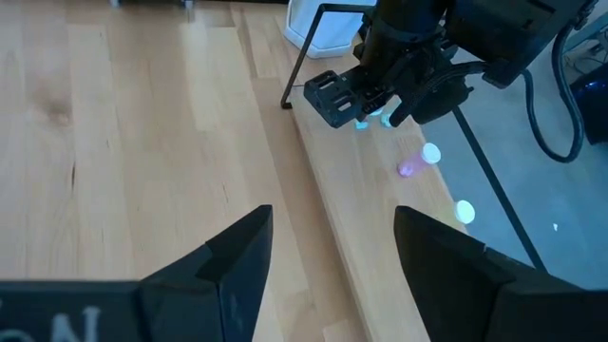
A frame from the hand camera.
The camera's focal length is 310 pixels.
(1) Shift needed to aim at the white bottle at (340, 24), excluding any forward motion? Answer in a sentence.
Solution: The alignment correction needed for the white bottle at (340, 24) in the tool frame is 4.7 centimeters to the right and 9.6 centimeters up.
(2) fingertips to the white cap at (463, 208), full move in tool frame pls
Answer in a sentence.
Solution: Move the gripper 18.1 centimeters to the right, 12.0 centimeters down and 23.1 centimeters forward.
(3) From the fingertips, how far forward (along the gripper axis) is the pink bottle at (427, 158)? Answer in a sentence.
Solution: The fingertips would draw level with the pink bottle at (427, 158) after a forward move of 27.0 centimeters.
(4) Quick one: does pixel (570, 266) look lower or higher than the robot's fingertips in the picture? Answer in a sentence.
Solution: In the picture, pixel (570, 266) appears lower than the robot's fingertips.
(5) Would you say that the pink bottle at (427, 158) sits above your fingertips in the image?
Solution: Yes.
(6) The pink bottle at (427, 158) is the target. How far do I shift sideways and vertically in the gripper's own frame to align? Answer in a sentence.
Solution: Move the gripper 14.6 centimeters to the right and 6.9 centimeters down.
